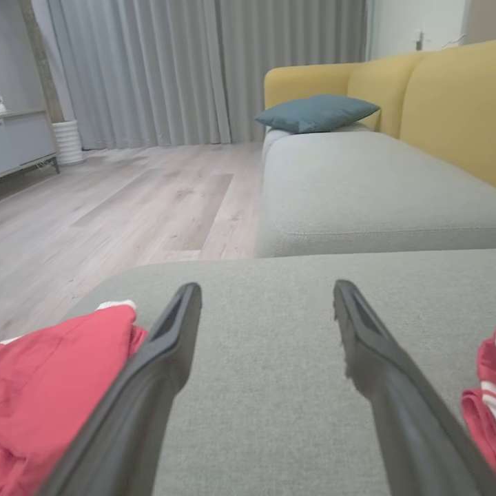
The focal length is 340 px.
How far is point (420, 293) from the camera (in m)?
0.355
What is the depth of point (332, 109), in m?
1.648
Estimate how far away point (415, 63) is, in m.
1.446
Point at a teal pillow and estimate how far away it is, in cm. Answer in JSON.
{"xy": [322, 112], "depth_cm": 161.4}
